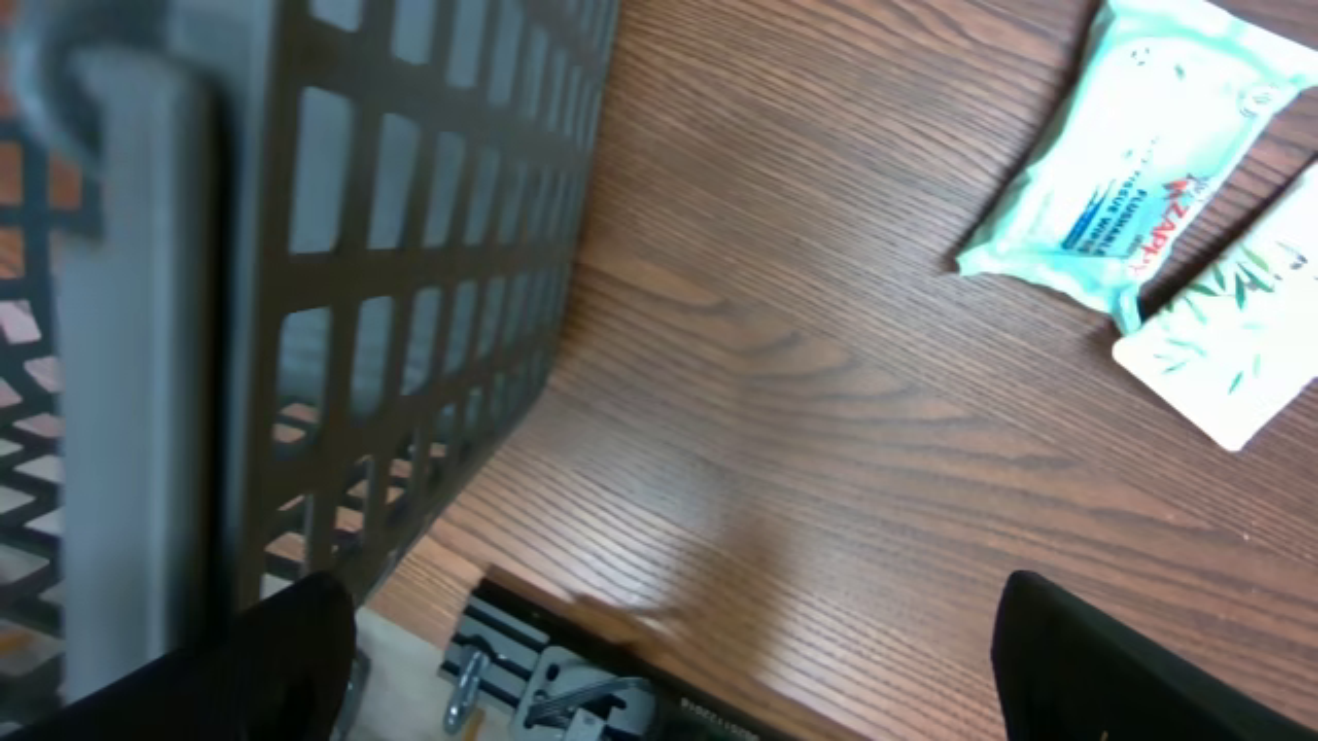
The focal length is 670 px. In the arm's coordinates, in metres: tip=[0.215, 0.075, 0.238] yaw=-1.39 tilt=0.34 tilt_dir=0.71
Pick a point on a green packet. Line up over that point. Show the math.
Green packet: at (1191, 75)
Spot straight below the gripper: (746, 359)
Error right in the picture ~ 0.171 m
Error up in the picture ~ 0.122 m
Picture right, in the arm's axes = (cos(yaw), sin(yaw)) = (cos(-1.39), sin(-1.39)) = (0.180, -0.984)
Picture up, in the arm's axes = (-sin(yaw), cos(yaw)) = (0.984, 0.180)
Move = error right * picture right + error up * picture up = 0.171 * (0.180, -0.984) + 0.122 * (0.984, 0.180) = (0.151, -0.146) m
New position = tip + move = (0.215, 0.075) + (0.151, -0.146) = (0.366, -0.071) m
Distance to move = sqrt(0.151**2 + (-0.146)**2) = 0.210 m
Lined up before the move (within 0.02 m)? 0.210 >= 0.02, so no
